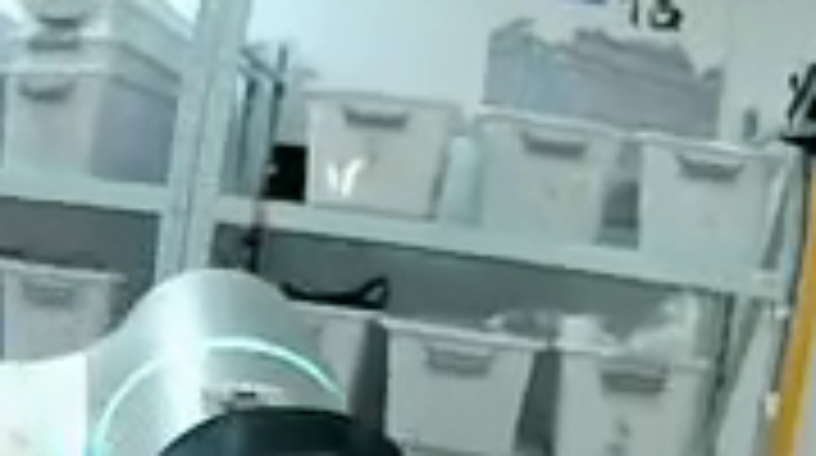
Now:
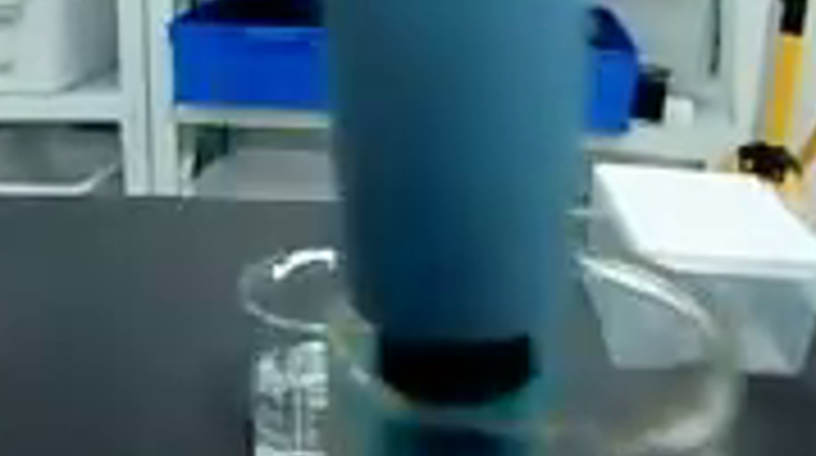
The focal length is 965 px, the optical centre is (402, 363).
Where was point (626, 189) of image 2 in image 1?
out of view
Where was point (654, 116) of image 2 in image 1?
out of view
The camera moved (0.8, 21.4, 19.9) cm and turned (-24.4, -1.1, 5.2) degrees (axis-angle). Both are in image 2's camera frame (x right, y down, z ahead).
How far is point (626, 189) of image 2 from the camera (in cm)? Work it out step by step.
Same point in image 1: out of view, so can't triangulate
Estimated depth ≈ 50.5 cm
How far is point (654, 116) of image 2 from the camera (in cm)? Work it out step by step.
Same point in image 1: out of view, so can't triangulate
Estimated depth ≈ 179.2 cm
